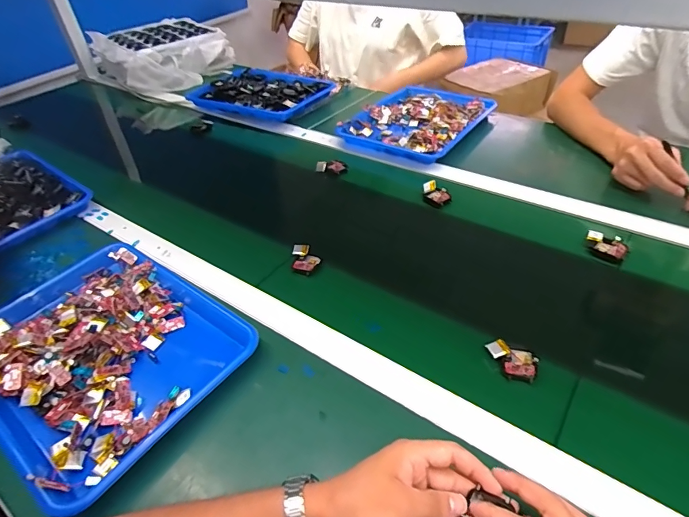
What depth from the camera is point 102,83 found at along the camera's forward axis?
51.01 inches

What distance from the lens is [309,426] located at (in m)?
0.437

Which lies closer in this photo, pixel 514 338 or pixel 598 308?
pixel 598 308

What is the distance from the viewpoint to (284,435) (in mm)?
431

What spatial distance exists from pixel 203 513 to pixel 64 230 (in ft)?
1.864

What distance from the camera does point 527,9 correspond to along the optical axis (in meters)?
0.212

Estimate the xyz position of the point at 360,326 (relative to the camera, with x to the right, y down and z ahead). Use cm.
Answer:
(2.2, 9.3, 57.8)

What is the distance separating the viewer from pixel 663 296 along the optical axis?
0.895 m

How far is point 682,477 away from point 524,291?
0.498 m

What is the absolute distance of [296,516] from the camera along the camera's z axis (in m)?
0.321

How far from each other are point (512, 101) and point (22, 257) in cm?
203.6

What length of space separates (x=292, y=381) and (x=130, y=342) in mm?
204

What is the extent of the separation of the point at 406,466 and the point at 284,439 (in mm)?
144

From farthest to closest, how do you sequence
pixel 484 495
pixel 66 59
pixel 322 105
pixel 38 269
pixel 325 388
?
1. pixel 66 59
2. pixel 322 105
3. pixel 38 269
4. pixel 325 388
5. pixel 484 495

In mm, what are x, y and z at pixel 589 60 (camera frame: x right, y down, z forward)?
(482, -390, 835)

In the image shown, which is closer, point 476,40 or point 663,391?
point 663,391

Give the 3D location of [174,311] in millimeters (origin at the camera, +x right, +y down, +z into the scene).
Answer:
(-221, 69, 551)

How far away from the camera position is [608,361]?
3.141 ft

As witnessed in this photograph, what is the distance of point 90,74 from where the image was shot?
126.4 centimetres

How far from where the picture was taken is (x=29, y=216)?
71.6 cm

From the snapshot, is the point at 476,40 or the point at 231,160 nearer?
the point at 231,160

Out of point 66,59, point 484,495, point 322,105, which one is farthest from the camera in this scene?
point 66,59

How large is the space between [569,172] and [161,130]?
1.070 m
